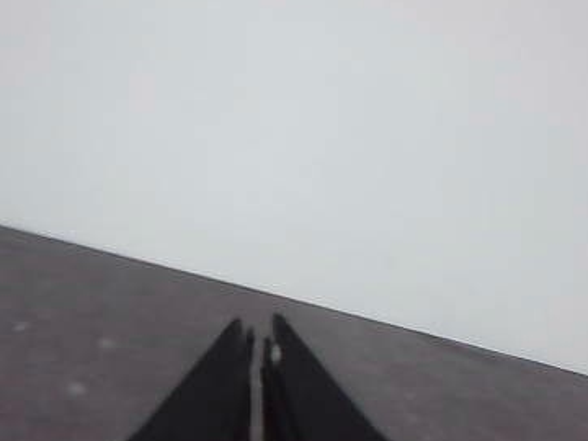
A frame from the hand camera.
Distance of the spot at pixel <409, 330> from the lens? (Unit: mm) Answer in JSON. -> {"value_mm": 843}
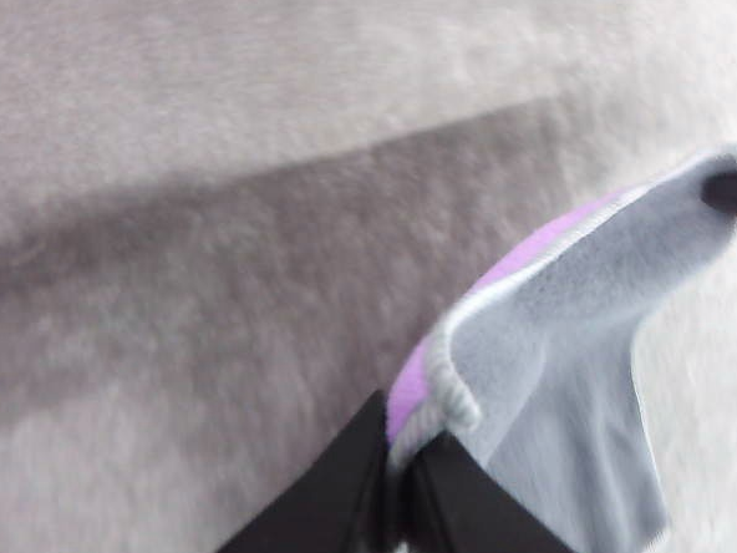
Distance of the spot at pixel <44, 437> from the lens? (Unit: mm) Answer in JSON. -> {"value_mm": 154}
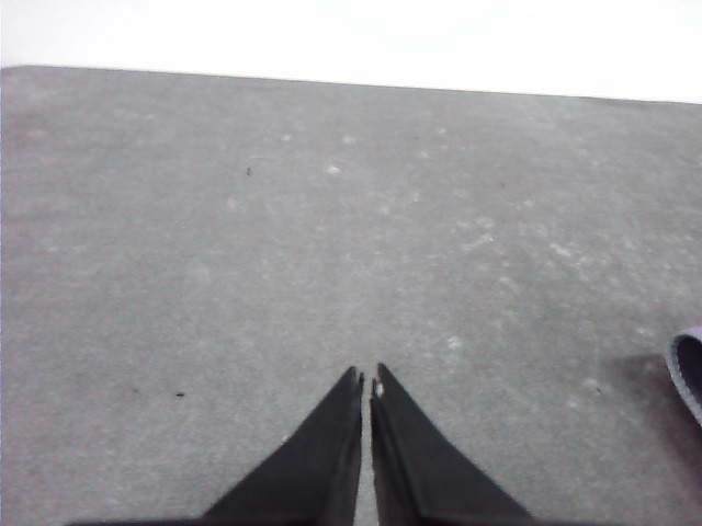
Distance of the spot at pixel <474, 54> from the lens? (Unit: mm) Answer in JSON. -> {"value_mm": 678}
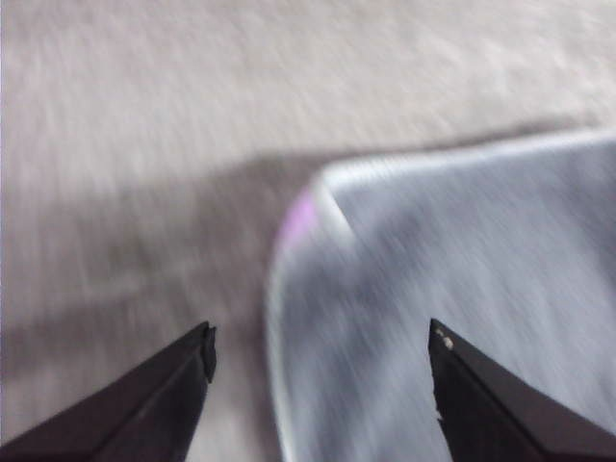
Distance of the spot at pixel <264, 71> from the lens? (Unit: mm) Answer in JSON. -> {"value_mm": 154}
